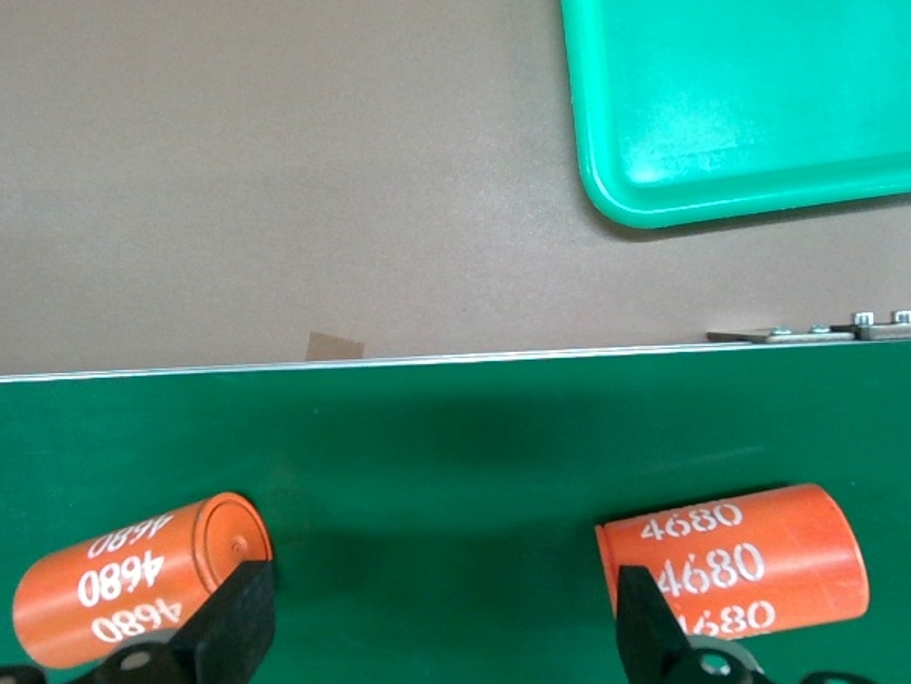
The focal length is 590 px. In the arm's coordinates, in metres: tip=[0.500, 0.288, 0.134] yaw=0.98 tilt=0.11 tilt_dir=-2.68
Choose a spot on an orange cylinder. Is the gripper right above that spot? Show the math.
Orange cylinder: pixel (763, 561)
Spot straight below the gripper: (476, 506)
Gap right in the picture ≈ 0.096 m
Gap up in the picture ≈ -0.005 m
Picture right, in the arm's axes = (cos(yaw), sin(yaw)) = (cos(0.98), sin(0.98)) = (0.557, 0.830)
Picture up, in the arm's axes = (-sin(yaw), cos(yaw)) = (-0.830, 0.557)
Move = gap right × picture right + gap up × picture up = 0.096 × (0.557, 0.830) + (-0.005) × (-0.830, 0.557) = (0.058, 0.077) m
Goal = tip + move = (0.500, 0.288) + (0.058, 0.077) = (0.558, 0.365) m
Distance to move = √(0.058² + 0.077²) = 0.096 m
Lined up (within 0.02 m)? 0.096 ≥ 0.02, so no
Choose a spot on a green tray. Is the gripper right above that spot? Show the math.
Green tray: pixel (743, 106)
Spot straight below the gripper: (476, 506)
Gap right in the picture ≈ 0.123 m
Gap up in the picture ≈ 0.174 m
Picture right, in the arm's axes = (cos(yaw), sin(yaw)) = (cos(0.98), sin(0.98)) = (0.557, 0.830)
Picture up, in the arm's axes = (-sin(yaw), cos(yaw)) = (-0.830, 0.557)
Move = gap right × picture right + gap up × picture up = 0.123 × (0.557, 0.830) + 0.174 × (-0.830, 0.557) = (-0.076, 0.199) m
Goal = tip + move = (0.500, 0.288) + (-0.076, 0.199) = (0.424, 0.487) m
Distance to move = √((-0.076)² + 0.199²) = 0.213 m
Lined up (within 0.02 m)? 0.213 ≥ 0.02, so no
